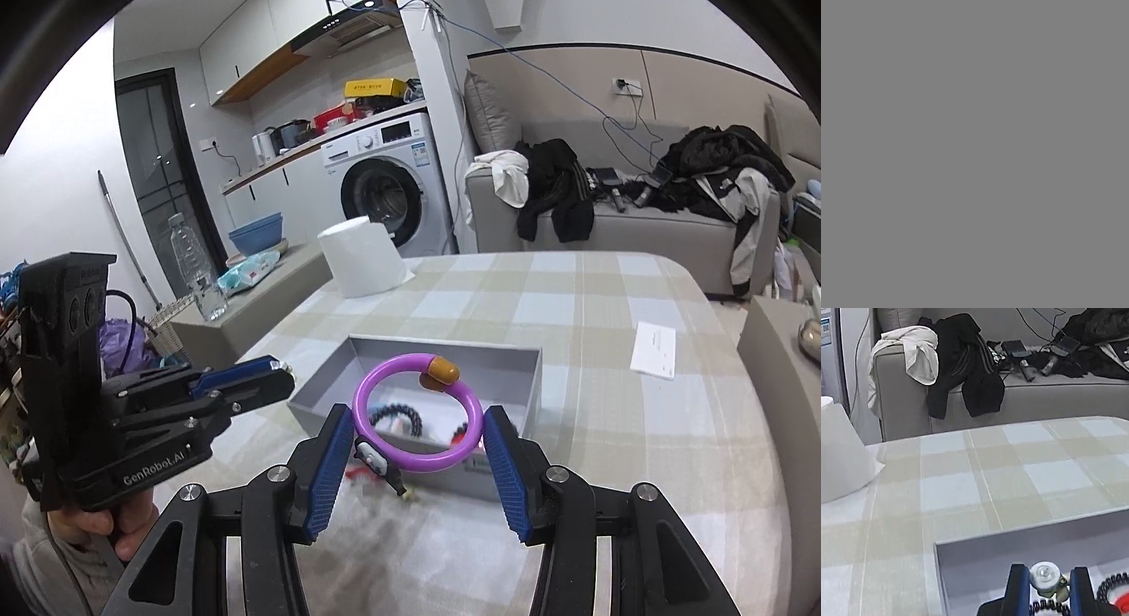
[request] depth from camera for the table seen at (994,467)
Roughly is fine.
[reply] 45 centimeters
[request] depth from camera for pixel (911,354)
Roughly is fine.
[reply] 105 centimeters
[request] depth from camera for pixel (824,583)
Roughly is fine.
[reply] 27 centimeters
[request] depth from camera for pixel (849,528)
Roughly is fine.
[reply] 35 centimeters
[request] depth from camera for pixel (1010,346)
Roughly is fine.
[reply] 127 centimeters
